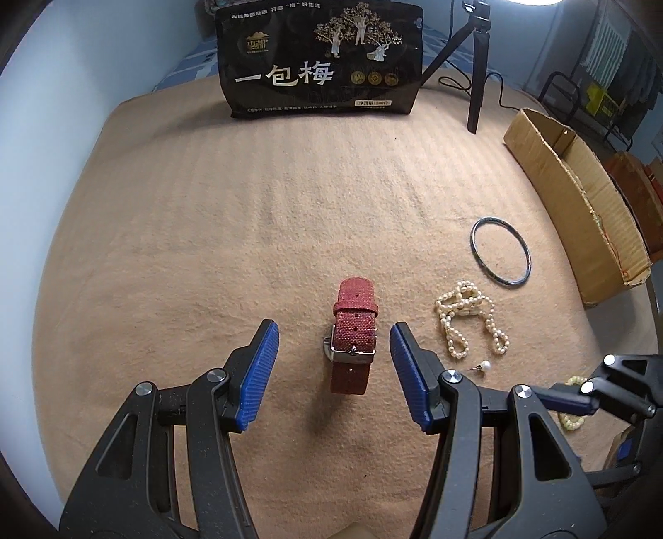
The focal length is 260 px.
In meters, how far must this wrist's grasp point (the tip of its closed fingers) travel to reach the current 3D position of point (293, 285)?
0.054

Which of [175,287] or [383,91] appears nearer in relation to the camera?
[175,287]

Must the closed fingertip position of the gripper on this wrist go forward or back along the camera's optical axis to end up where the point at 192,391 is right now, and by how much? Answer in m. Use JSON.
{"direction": "back", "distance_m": 0.065}

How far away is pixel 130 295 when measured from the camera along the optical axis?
16.2 centimetres

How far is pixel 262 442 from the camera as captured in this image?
0.127m

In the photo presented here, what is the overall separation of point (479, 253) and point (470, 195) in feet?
0.222

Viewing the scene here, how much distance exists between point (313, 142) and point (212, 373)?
23.3 cm

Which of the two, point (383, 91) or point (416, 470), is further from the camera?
point (383, 91)

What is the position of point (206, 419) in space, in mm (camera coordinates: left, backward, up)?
(35, -55, -44)

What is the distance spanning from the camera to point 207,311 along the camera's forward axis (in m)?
0.163

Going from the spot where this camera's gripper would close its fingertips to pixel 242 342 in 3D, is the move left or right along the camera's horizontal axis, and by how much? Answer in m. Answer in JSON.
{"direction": "left", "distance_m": 0.059}

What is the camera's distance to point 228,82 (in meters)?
0.219

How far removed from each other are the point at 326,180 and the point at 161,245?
157 mm

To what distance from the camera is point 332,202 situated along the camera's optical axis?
0.681ft

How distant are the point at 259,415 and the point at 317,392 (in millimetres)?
41

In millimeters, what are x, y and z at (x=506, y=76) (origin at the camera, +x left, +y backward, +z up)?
(-549, -497, 581)

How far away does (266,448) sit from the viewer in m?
0.126

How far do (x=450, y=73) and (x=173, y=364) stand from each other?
0.637 metres

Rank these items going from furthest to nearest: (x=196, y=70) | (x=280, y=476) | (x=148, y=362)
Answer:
(x=196, y=70)
(x=148, y=362)
(x=280, y=476)

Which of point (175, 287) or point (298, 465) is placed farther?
point (175, 287)

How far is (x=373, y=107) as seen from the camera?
268 mm

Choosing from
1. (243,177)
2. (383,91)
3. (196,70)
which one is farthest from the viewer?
(196,70)

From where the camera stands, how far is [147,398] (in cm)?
5.8

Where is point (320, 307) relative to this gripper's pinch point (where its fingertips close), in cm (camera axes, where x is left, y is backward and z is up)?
(0.7, -3.8, 0.4)

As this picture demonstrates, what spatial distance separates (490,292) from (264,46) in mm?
328

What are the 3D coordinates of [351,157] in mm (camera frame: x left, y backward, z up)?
(-19, -235, 101)

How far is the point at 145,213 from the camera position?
19.8 centimetres
